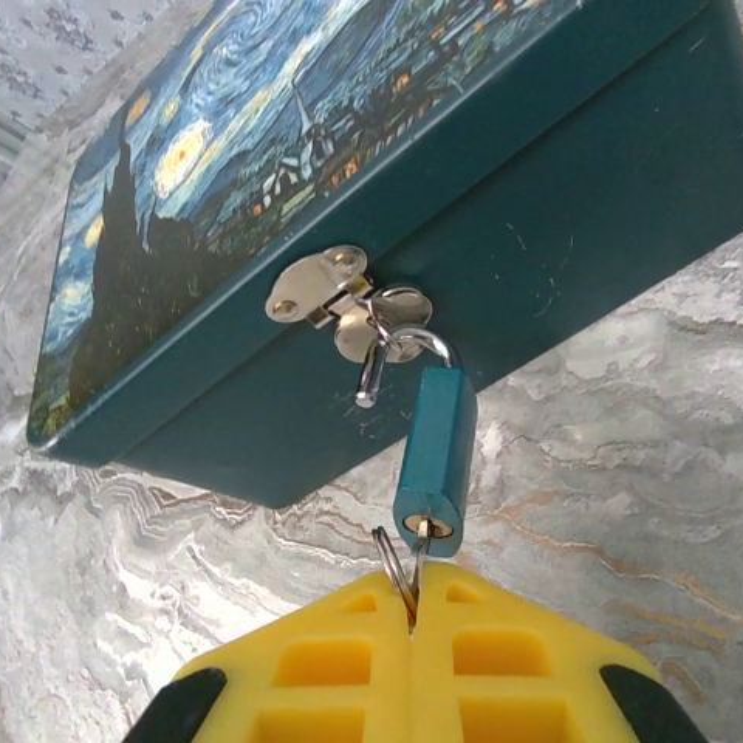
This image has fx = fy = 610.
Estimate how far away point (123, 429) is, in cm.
13.6
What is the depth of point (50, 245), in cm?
46.3
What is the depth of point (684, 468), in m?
0.123
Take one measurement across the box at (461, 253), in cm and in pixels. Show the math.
True size ≈ 17.7 cm
Edges: (59, 253), (701, 253)
Apparent size = 701 − 59 = 642 px
